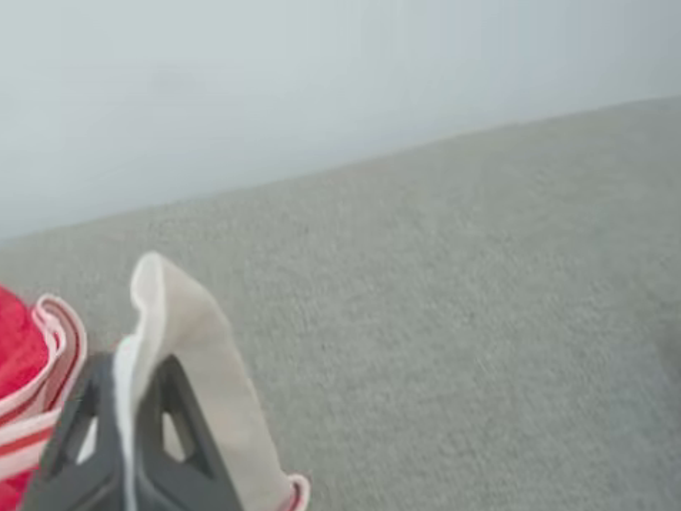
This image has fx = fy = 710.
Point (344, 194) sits 38.1 centimeters from the camera.
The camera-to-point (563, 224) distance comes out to 34.4 centimeters.
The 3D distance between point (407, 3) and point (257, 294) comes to 29.9 centimeters.
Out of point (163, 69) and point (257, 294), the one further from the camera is point (163, 69).
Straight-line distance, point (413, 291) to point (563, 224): 8.0 centimeters.
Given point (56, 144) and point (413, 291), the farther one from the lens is point (56, 144).
